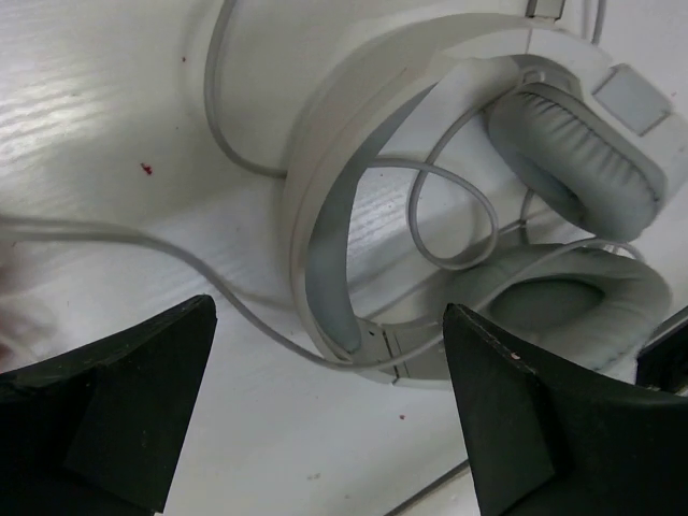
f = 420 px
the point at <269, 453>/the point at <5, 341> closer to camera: point at <5, 341>
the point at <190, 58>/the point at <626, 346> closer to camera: point at <190, 58>
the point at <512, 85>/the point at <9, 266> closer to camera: point at <9, 266>
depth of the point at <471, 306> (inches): 9.0
